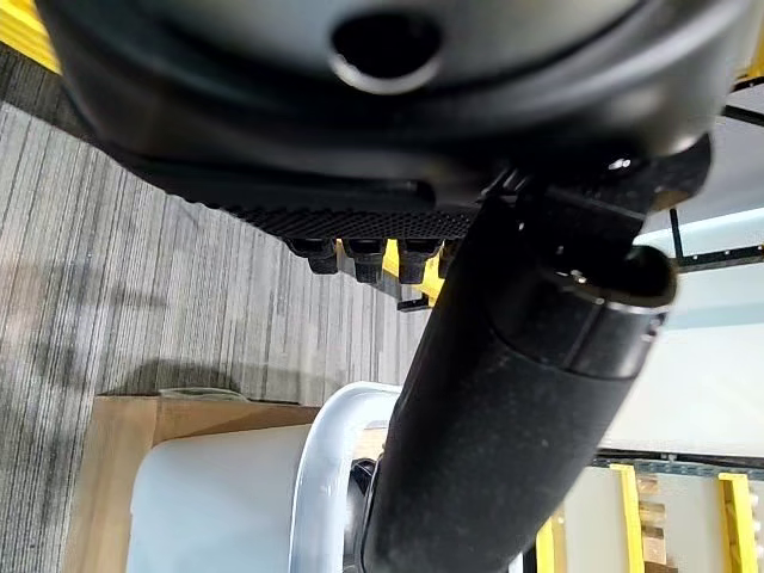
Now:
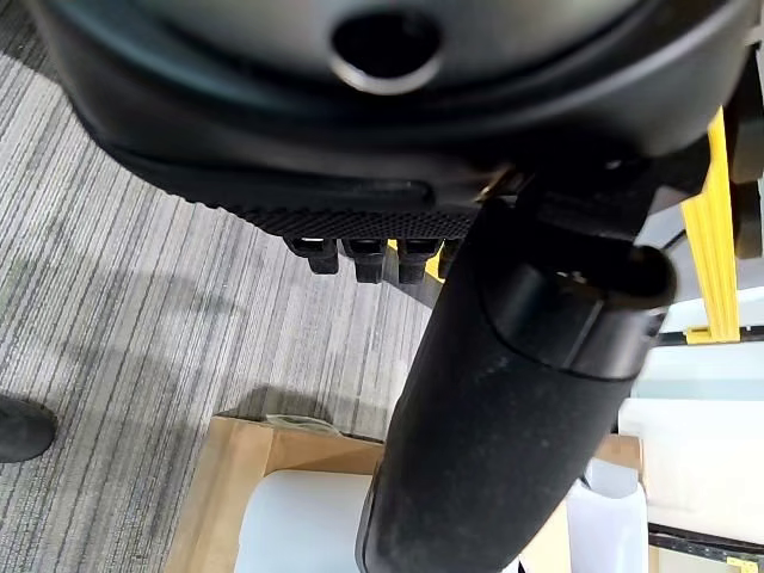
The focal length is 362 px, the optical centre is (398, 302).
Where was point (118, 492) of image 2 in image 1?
out of view
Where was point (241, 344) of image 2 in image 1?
[120, 318]
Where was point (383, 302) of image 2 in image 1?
[285, 265]
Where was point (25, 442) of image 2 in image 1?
out of view
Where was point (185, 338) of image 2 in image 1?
[48, 315]
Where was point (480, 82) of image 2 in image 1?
on the gripper
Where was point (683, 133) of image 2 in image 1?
on the gripper
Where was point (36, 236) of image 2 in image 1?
out of view
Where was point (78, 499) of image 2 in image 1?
out of view
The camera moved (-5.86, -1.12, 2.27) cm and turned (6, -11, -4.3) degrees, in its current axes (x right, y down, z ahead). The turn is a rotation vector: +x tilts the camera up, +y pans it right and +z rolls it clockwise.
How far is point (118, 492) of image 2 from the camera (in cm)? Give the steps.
In image 1: out of view, so can't triangulate
Depth ≈ 49.8 cm
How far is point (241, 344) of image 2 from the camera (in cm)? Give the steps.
In image 1: (120, 318)
Lens distortion: small
Corrected for the turn = (120, 318) rotated by (-6, 11, 4.3) degrees = (214, 336)
Parallax in x = 214 - 241 = -27 px
Pixels from centre = 214 - 398 = -184 px
Depth = (focal length × move right - pixels from centre × move ahead) / parallax = (362 × (-5.86) - (-184) × 2.27) / (-27) = (-2121.32 - (-417.68)) / (-27) = -1703.64 / (-27) = 63.1 cm
